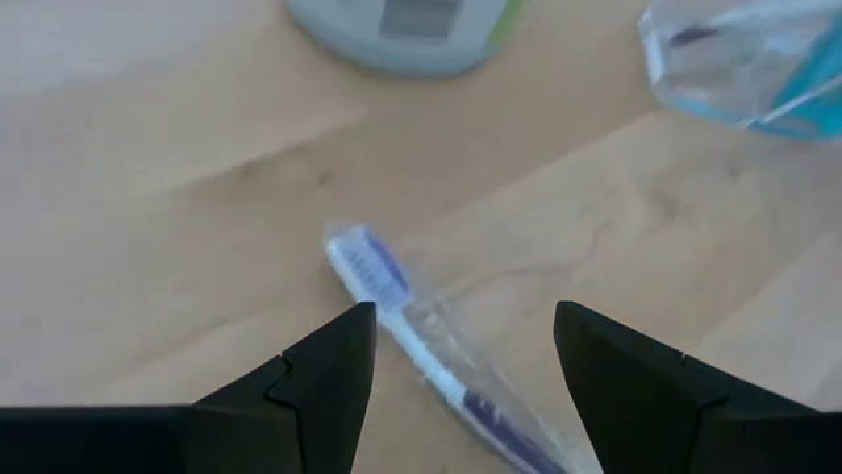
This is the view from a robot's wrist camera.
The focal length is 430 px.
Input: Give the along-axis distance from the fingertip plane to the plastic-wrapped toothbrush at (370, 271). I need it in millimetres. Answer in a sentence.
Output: The remaining forward travel before the fingers are even with the plastic-wrapped toothbrush at (370, 271) is 24 mm.
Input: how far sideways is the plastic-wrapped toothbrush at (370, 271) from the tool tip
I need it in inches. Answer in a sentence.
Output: Measured sideways from the fingers, the position of the plastic-wrapped toothbrush at (370, 271) is 1.1 in left.
